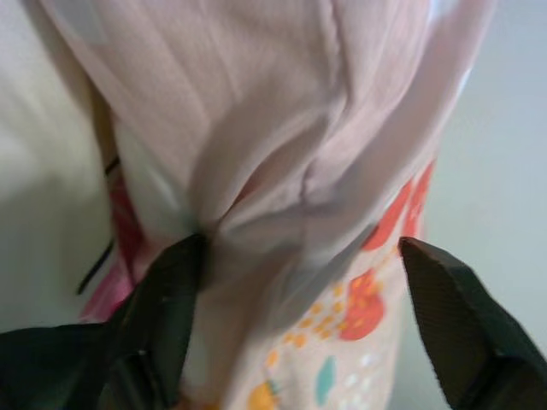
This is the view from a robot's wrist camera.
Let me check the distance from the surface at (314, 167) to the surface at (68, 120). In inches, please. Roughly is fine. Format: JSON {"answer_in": 2}
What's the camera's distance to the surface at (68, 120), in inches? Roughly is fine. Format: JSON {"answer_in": 3}
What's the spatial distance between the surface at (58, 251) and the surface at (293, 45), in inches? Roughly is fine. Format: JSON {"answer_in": 3}
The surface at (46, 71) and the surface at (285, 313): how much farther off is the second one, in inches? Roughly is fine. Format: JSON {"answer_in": 1}
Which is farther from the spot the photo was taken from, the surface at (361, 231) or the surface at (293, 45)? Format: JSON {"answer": "surface at (361, 231)"}
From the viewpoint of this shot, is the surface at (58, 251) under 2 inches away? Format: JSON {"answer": false}
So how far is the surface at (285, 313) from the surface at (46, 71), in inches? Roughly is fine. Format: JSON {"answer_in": 3}
